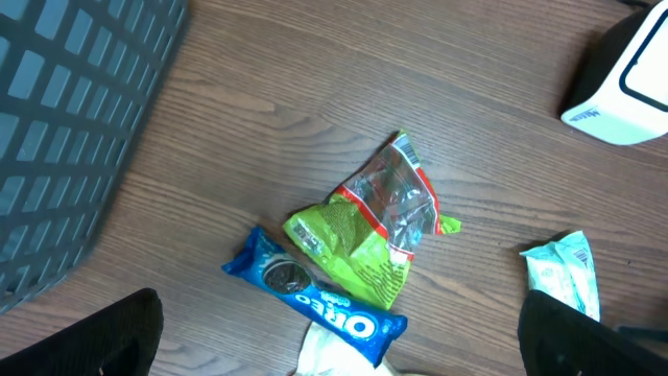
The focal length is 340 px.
To bring the tool in line with the barcode near (x=402, y=144), nudge it right.
The Euclidean distance from the gripper fingertips to the blue Oreo pack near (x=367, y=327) is 0.271 m.
Moving straight along its axis, the tool tip reaches the level of the barcode near (x=402, y=144) after 0.270 m.
Along where the gripper points, the separation between its tips and the snack bag near (x=358, y=233) is 0.220 m.
Measured sideways from the fingers, the position of the snack bag near (x=358, y=233) is 0.024 m to the right.
